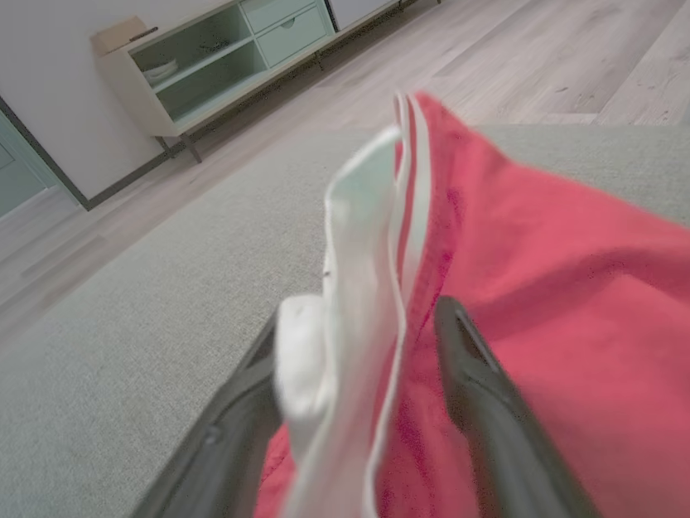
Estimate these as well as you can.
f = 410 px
Does the camera see point (11,368) at a greater distance than point (360,22)?
no

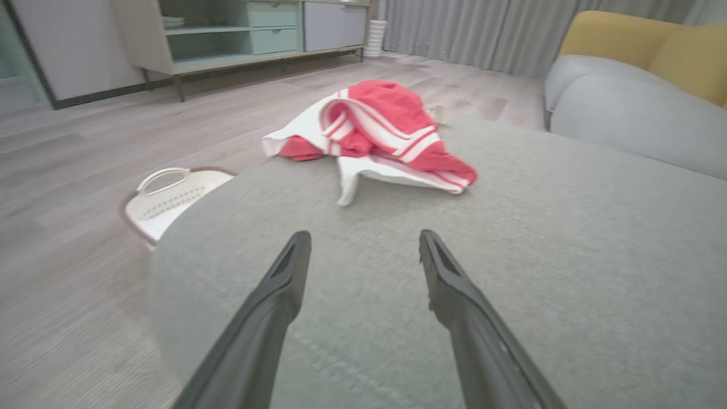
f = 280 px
Does the camera see the basket seen at (169,196) at a greater distance than the garment seen at (374,136)?
yes

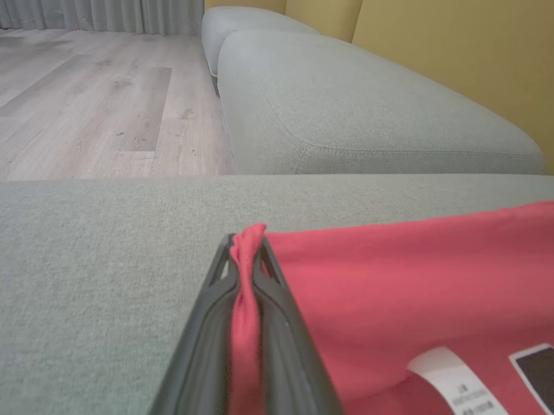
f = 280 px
Does the camera see point (248,332) at a greater distance than the wooden floor seen at (47,104)?
no

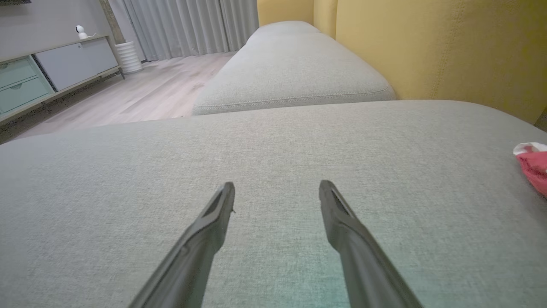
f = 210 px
Does the camera see point (215,144) at a greater distance than the low cabinet seen at (47,72)?
no

